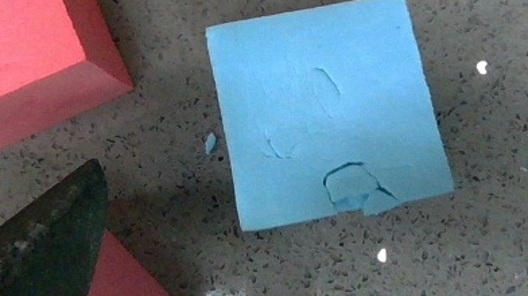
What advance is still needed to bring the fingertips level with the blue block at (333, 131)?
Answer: approximately 4.0 centimetres
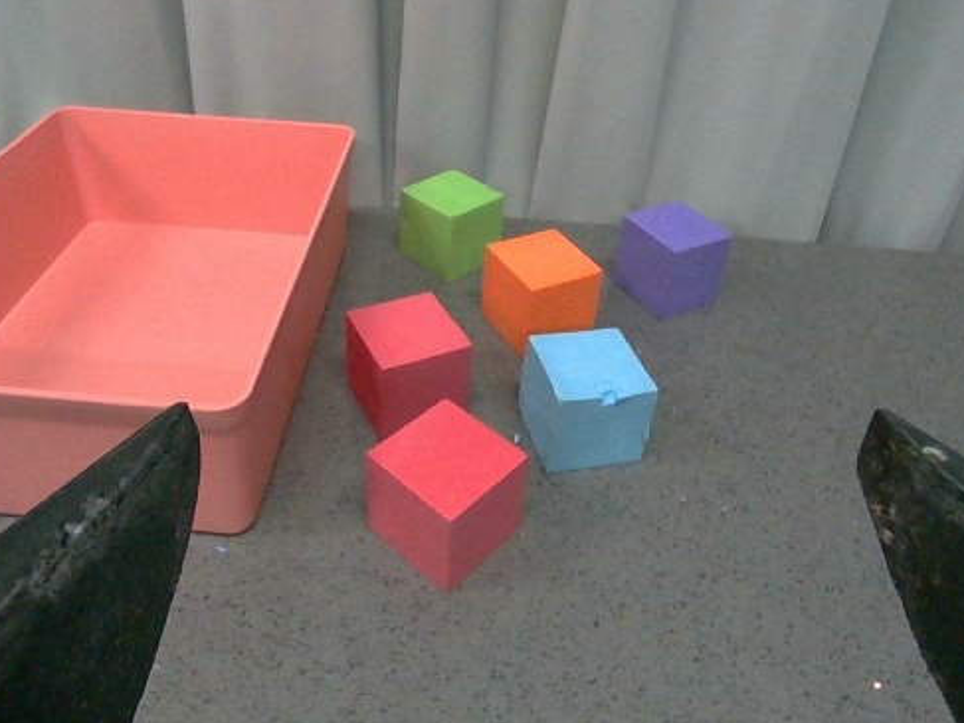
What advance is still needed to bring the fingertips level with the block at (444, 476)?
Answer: approximately 20.9 centimetres
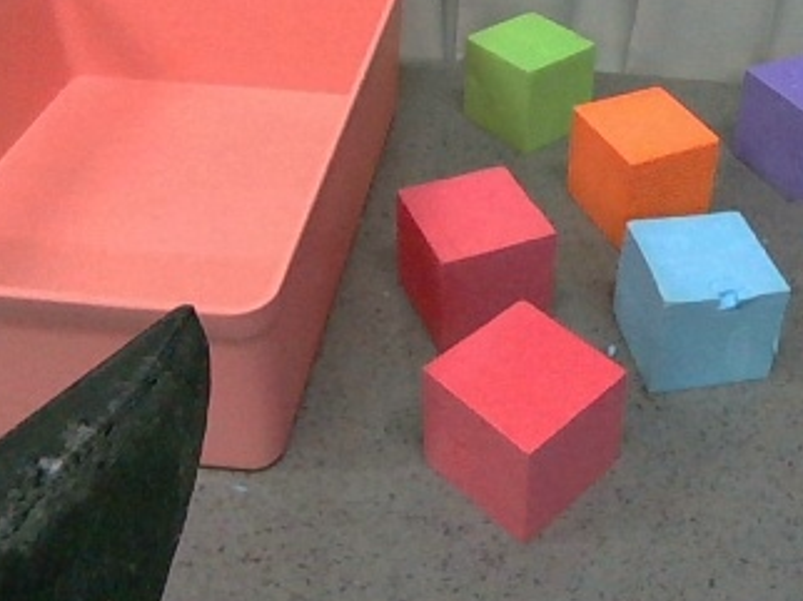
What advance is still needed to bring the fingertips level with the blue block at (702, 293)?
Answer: approximately 27.5 centimetres
